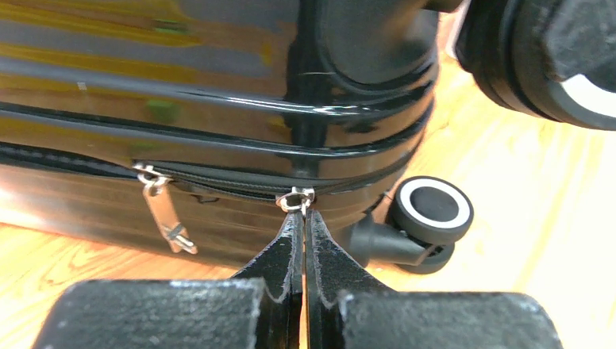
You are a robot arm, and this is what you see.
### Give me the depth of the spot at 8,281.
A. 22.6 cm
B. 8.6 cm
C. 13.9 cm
A. 22.6 cm

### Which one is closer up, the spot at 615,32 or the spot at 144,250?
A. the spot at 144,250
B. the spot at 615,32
B. the spot at 615,32

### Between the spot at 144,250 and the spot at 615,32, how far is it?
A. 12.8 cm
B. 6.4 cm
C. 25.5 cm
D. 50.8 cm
C. 25.5 cm

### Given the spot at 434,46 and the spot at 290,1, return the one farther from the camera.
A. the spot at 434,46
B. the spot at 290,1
A. the spot at 434,46

